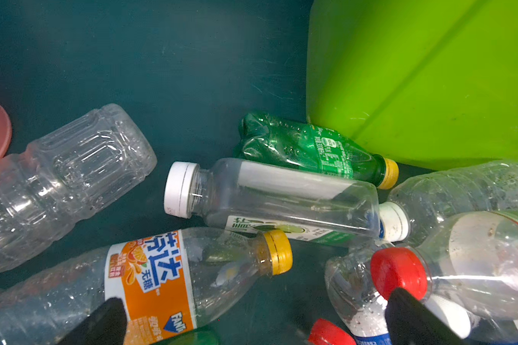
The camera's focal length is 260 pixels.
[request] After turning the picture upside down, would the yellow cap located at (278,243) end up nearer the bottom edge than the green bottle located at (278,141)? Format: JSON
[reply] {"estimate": "no"}
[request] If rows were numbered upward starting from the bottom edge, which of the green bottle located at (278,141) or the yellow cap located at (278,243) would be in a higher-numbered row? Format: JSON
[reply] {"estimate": "the green bottle"}
